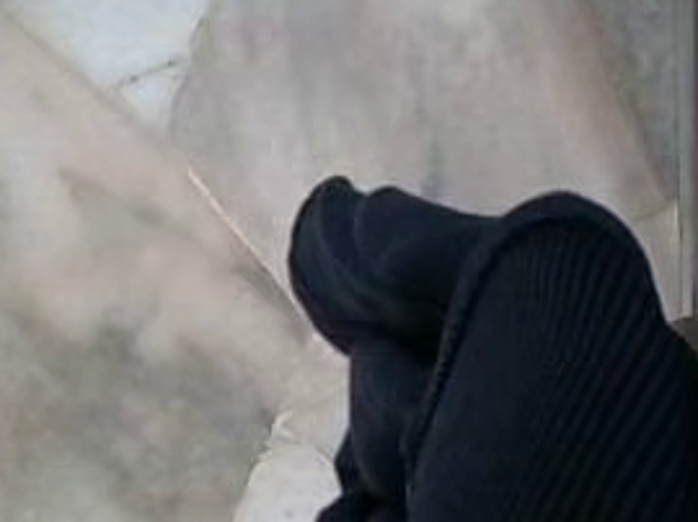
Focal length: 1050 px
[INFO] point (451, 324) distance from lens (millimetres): 81
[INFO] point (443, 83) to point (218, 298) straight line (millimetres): 201
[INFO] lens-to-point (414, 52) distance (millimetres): 704
